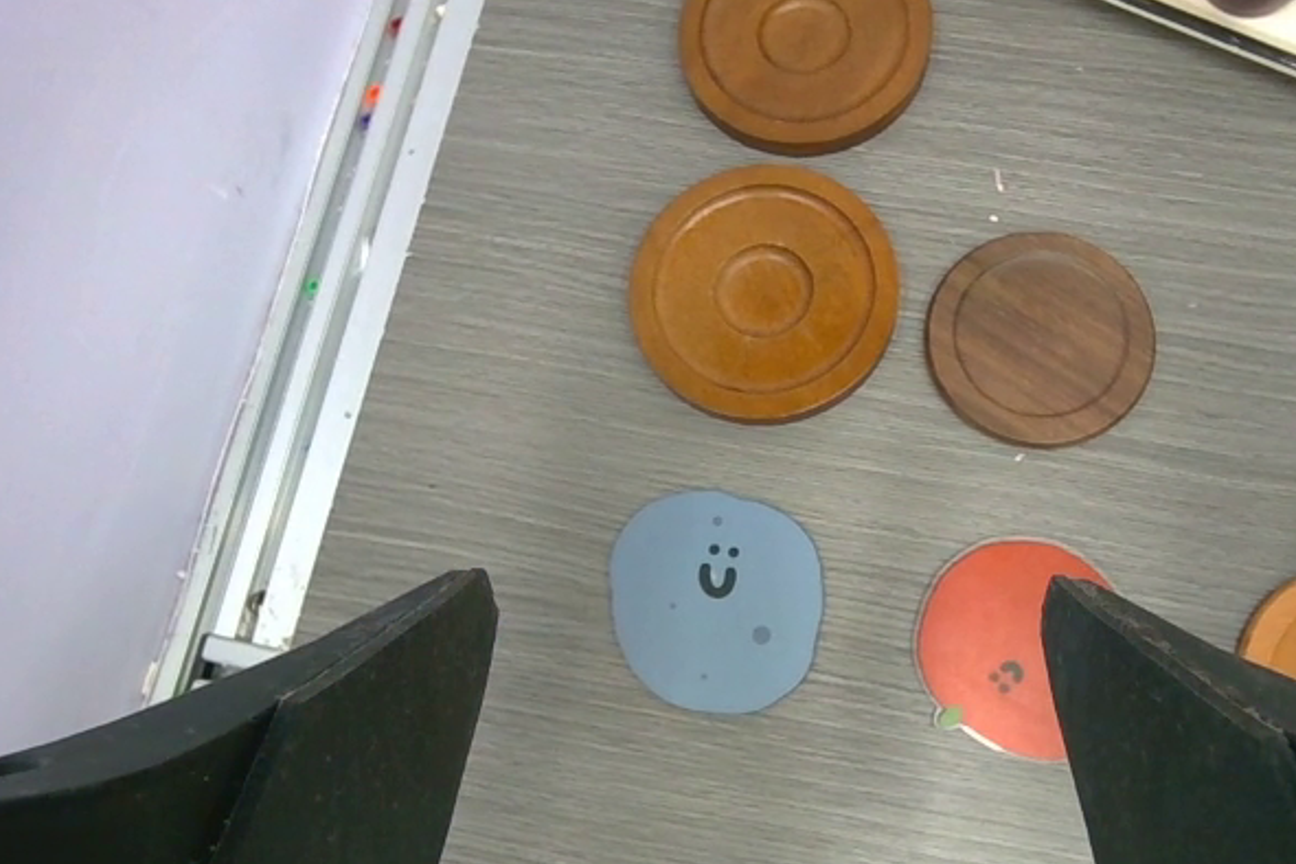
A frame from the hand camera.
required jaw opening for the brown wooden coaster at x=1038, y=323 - 0.088 metres.
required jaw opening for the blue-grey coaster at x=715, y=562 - 0.082 metres.
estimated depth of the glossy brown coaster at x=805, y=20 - 0.407 metres.
